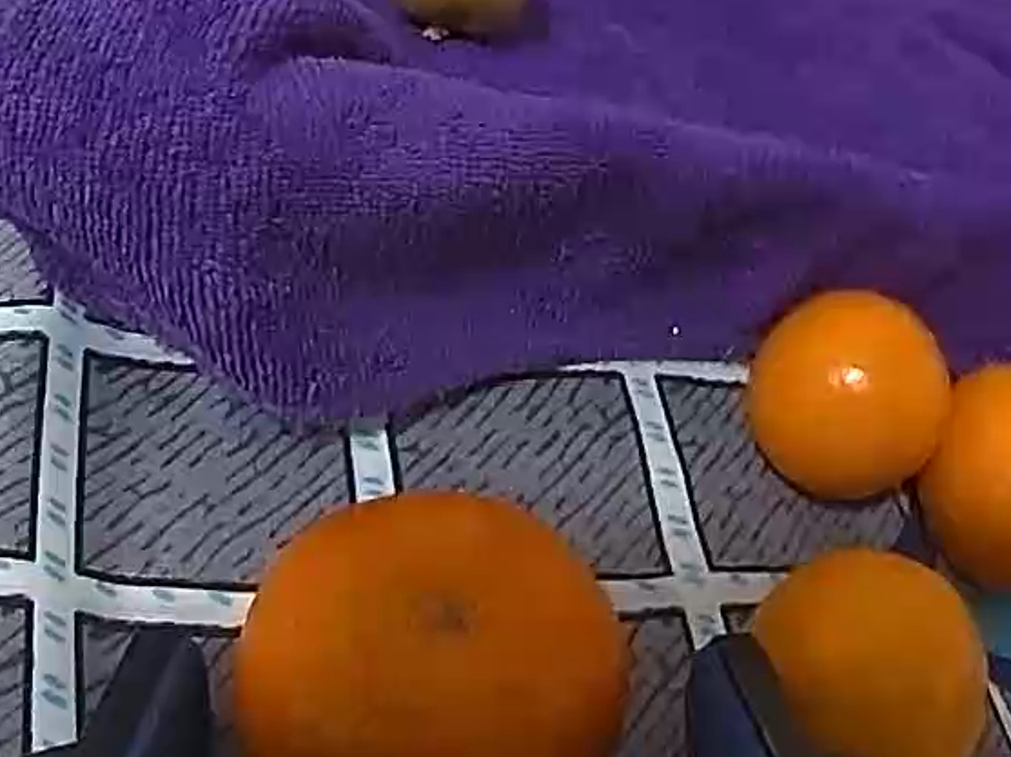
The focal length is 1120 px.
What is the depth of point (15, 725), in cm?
11.0
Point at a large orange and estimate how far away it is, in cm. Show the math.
Position in the image: (429, 672)
Endpoints: (237, 664), (625, 694)
Apparent span = sqrt((625 - 237)^2 + (694 - 664)^2) = 389 px
True span: about 3.8 cm
Depth = focal length * true span / apparent span = 1120 * 3.8 / 389 = 10.9 cm
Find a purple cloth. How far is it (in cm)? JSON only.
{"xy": [792, 66], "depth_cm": 23.7}
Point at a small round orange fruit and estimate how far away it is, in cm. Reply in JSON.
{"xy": [843, 378], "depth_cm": 14.6}
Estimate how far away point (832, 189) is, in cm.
15.2
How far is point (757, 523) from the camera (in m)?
0.157
